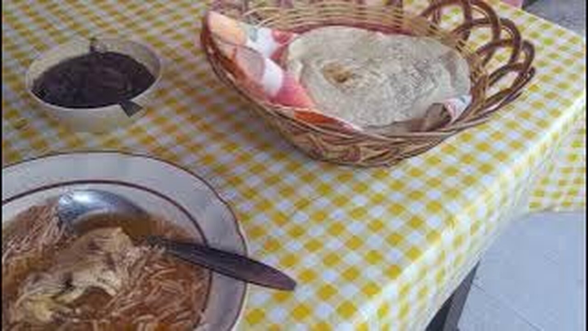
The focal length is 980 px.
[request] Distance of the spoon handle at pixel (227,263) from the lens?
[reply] 718 mm
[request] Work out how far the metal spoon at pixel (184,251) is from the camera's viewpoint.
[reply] 734 mm
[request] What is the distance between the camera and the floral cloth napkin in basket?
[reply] 835 mm
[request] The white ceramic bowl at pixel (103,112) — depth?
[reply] 858 mm
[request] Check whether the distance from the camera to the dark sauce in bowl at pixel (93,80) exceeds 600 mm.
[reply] yes
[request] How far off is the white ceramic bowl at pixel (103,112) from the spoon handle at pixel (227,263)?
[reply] 218 mm
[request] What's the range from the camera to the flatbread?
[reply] 894 mm
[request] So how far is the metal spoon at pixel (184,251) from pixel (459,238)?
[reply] 240 mm
